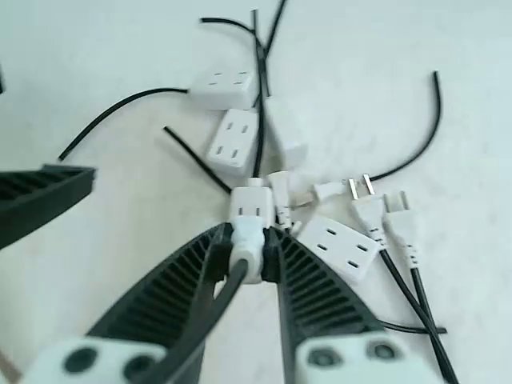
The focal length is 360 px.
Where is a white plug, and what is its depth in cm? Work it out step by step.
Location: (246, 250)
Edges: (232, 248), (262, 250)
Apparent size = sqrt((262 - 232)^2 + (250 - 248)^2) = 30 px
True size ≈ 1.0 cm
Distance from the camera = focal length * true size / apparent size = 360 * 1.0 / 30 = 12.0 cm
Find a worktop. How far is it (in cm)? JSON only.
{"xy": [97, 48], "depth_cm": 33.3}
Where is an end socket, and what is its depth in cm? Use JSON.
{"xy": [249, 201], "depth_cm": 24.5}
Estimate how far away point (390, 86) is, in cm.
29.5
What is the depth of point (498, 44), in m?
0.302
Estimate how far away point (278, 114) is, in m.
0.257
